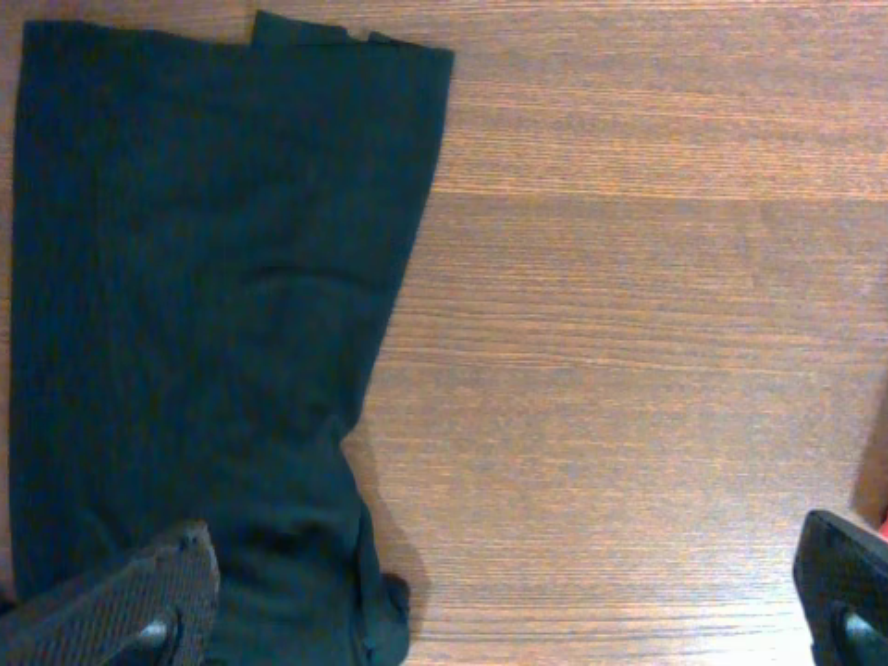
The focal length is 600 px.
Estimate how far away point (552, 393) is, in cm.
36.0
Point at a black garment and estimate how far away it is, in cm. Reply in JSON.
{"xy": [226, 163], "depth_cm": 36.4}
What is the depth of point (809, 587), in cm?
9.2
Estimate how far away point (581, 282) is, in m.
0.363
